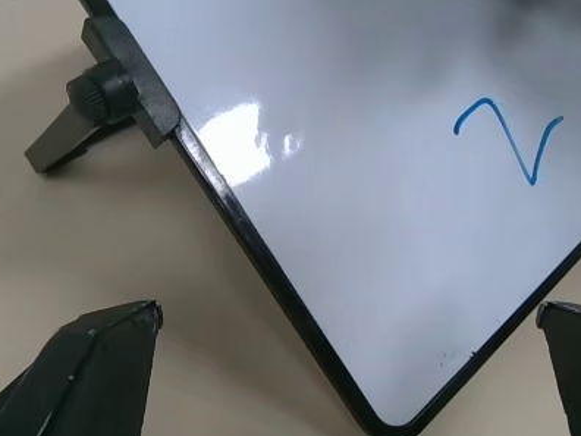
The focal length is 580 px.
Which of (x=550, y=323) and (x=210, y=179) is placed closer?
(x=550, y=323)

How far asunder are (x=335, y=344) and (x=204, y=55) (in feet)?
0.28

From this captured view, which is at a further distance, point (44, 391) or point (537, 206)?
point (537, 206)

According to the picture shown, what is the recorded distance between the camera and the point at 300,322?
0.15 meters

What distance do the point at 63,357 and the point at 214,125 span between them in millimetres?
92

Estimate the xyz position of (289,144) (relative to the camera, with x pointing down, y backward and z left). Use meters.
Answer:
(-0.020, -0.162, 0.000)

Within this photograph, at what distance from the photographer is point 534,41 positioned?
0.22 meters

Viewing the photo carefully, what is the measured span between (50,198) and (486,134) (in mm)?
158

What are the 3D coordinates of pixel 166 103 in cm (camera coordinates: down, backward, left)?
(-2.8, -14.6, 3.0)

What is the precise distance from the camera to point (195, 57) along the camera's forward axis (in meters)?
0.15

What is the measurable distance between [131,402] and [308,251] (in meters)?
0.08

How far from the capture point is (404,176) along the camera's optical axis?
17.7 centimetres

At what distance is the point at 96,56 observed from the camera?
0.481 ft

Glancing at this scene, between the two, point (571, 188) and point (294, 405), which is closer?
point (294, 405)

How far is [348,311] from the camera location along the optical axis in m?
0.16

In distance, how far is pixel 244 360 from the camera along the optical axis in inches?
7.02

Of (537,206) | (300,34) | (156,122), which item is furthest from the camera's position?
(537,206)

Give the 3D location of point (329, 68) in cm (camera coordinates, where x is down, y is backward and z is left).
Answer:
(-4.3, -17.2, -1.1)

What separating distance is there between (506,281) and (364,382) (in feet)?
0.21

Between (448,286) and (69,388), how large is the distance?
0.437ft

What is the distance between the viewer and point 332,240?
0.531 ft

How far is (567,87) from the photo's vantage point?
0.22 m

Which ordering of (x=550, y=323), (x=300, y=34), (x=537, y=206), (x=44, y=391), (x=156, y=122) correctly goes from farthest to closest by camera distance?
(x=537, y=206)
(x=300, y=34)
(x=156, y=122)
(x=550, y=323)
(x=44, y=391)
